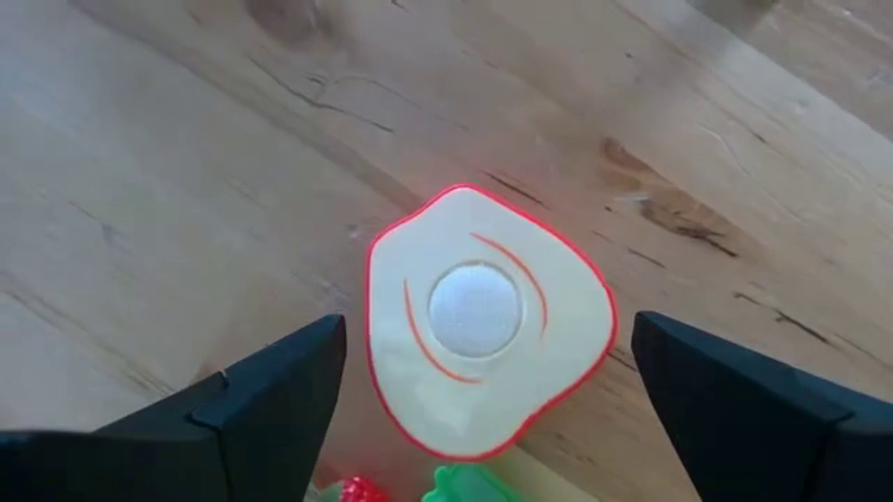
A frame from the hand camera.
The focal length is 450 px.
shift to point the jaws at the fruit slice seen at (489, 321) ... Left by 0.3 cm; up by 0.7 cm.
